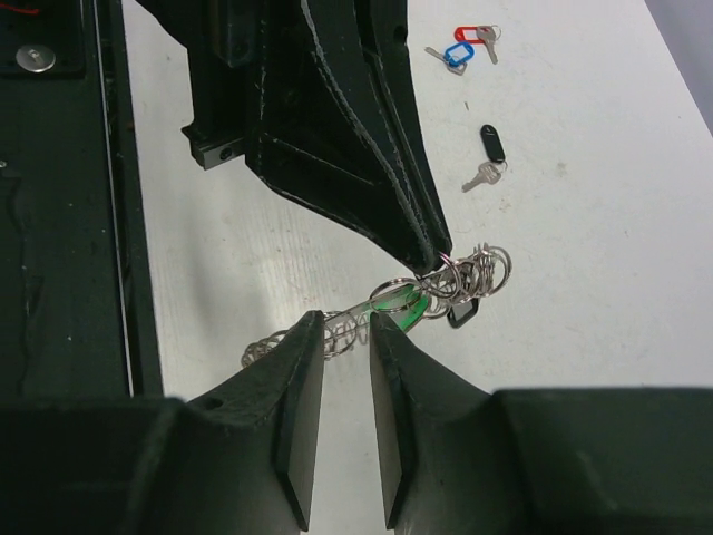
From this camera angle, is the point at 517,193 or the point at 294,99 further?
the point at 517,193

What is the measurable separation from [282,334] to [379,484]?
5.57 inches

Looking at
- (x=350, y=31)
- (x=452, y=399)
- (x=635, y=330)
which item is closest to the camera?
(x=452, y=399)

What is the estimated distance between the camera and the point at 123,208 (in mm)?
369

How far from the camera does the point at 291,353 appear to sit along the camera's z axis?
0.10 m

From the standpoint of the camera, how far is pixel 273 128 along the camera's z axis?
0.16 metres

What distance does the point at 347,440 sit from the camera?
351mm

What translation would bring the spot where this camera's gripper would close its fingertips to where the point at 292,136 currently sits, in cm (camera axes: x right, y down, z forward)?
(-2.0, -6.8, 1.6)

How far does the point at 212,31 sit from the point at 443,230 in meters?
0.10

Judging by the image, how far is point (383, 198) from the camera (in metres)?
0.16

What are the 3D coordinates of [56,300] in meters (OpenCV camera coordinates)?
(-0.228, 0.026, 0.332)

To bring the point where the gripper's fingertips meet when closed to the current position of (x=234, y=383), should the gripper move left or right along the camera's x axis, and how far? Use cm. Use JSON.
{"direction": "left", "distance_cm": 2.0}

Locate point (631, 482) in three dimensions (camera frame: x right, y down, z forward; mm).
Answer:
(19, 15, 29)

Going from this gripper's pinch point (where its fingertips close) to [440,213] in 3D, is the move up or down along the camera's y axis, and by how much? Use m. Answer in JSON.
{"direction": "up", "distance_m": 0.038}

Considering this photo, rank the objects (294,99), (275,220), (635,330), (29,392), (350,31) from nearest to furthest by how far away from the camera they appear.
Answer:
(350,31)
(294,99)
(29,392)
(275,220)
(635,330)

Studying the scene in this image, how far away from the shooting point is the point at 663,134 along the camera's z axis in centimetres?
55.7

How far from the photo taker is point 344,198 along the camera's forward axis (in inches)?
6.82

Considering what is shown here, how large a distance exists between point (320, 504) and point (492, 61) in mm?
506

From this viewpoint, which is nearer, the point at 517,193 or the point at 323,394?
the point at 323,394

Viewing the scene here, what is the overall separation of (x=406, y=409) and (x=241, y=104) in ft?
0.47

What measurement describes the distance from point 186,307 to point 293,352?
27.8 centimetres

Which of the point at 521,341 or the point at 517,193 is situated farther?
the point at 517,193

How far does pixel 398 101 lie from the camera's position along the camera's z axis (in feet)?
0.49

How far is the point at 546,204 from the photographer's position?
0.48 m

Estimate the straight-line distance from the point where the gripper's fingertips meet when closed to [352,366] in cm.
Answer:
23.1

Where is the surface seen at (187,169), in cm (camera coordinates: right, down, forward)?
(-14.9, -8.6, 39.2)

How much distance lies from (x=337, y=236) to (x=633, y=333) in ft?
1.06
